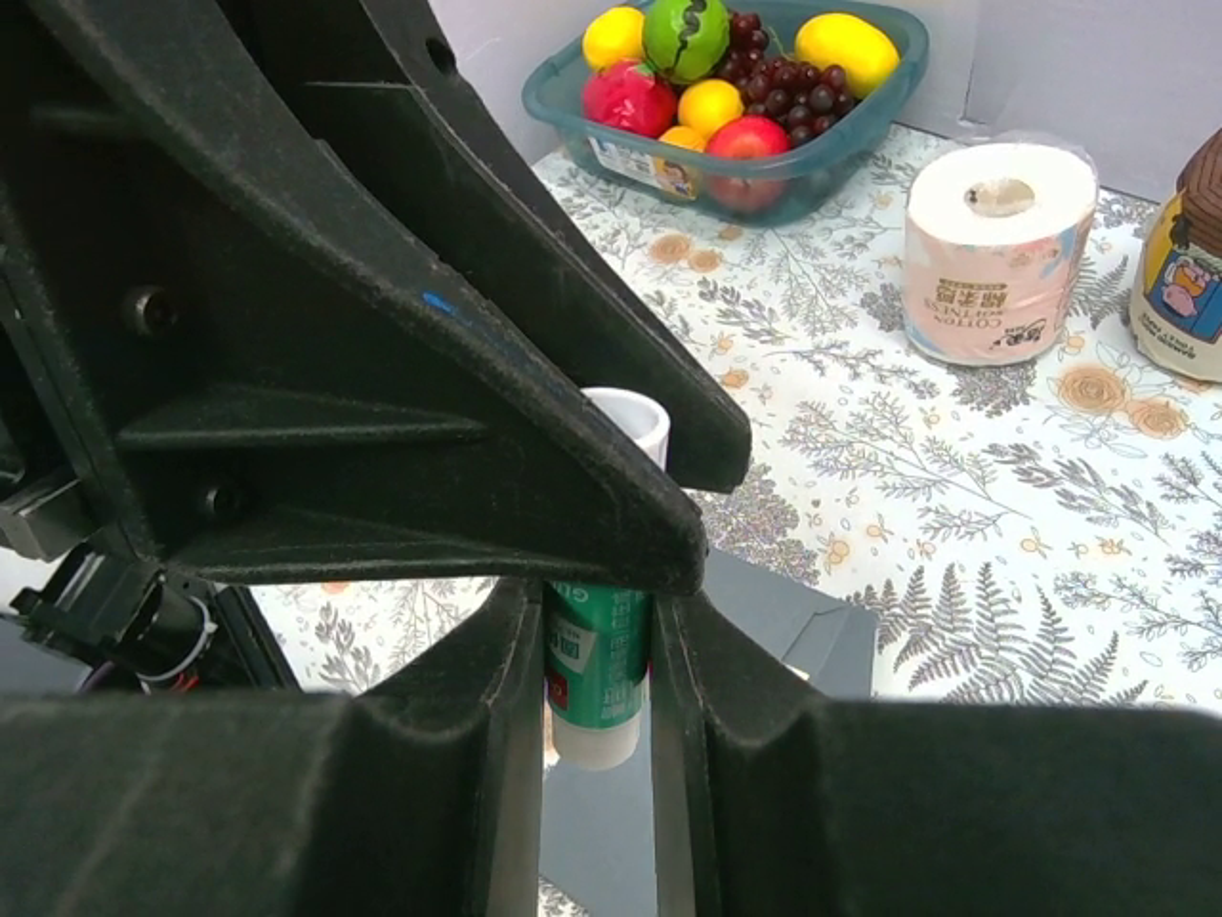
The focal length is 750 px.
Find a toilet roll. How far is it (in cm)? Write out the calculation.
Location: (999, 211)
Edge pixels: (995, 363), (1004, 142)
Size in pixels = sqrt((1004 - 995)^2 + (363 - 142)^2) = 221 px
True size ≈ 14.3 cm
Distance from the camera = focal length * true size / size in pixels = 750 * 14.3 / 221 = 48.5 cm
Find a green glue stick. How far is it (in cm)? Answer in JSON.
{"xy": [596, 658], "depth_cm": 12.5}
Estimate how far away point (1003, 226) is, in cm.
44.7
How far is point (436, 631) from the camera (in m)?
0.519
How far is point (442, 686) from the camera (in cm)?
8.1
